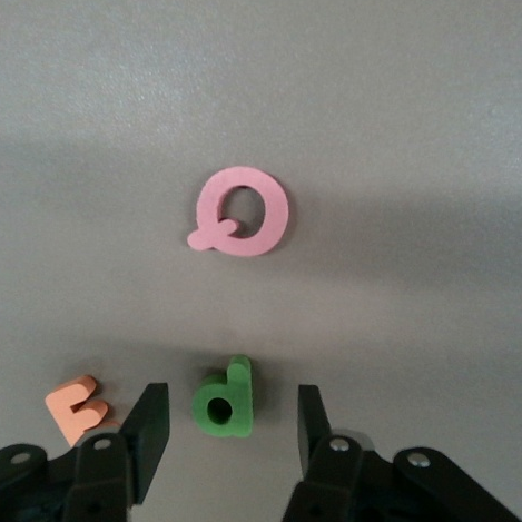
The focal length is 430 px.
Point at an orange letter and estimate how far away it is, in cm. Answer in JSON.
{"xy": [76, 409], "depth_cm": 18.2}
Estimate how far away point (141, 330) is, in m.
0.18
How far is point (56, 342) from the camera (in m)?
0.18
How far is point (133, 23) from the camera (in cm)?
15.0
